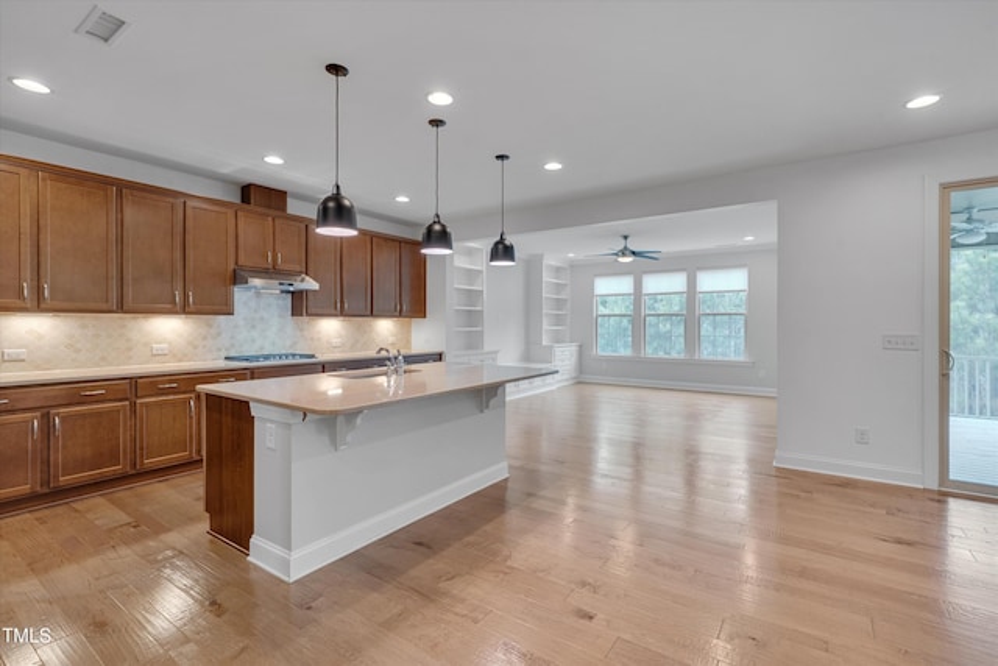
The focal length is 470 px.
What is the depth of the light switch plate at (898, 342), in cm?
384.0
